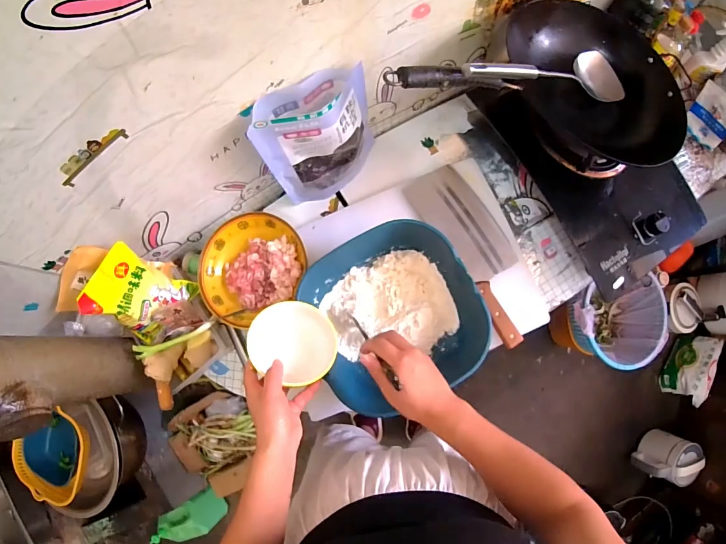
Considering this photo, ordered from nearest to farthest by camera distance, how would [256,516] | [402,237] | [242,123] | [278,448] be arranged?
[256,516] < [278,448] < [242,123] < [402,237]

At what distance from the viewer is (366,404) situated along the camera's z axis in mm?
570

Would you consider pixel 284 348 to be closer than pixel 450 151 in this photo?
Yes

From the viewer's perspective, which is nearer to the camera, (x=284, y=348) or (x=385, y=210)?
(x=284, y=348)

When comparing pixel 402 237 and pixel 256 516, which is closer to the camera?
pixel 256 516

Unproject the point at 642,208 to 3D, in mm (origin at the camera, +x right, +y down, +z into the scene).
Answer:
(503, -132, 583)

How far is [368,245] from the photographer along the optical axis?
617 mm

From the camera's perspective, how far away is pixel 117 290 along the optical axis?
49.6cm

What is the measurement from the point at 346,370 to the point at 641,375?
123.4 cm

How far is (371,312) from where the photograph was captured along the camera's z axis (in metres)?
0.622

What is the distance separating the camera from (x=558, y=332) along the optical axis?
1.185m

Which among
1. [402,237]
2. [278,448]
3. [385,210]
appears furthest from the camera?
[385,210]

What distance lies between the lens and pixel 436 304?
634 millimetres

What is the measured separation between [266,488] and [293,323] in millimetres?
209

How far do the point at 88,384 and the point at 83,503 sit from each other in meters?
0.645

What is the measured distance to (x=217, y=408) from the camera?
1.139 meters

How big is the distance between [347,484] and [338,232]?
0.402m

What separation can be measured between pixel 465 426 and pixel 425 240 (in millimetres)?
297

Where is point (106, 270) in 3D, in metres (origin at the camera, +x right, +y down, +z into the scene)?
(-0.360, -0.012, 0.479)

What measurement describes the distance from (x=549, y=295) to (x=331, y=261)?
1.252 ft

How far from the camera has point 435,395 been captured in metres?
0.430

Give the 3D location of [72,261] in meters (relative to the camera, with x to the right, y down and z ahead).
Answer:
(-0.424, -0.030, 0.472)

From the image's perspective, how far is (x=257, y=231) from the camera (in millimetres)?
647
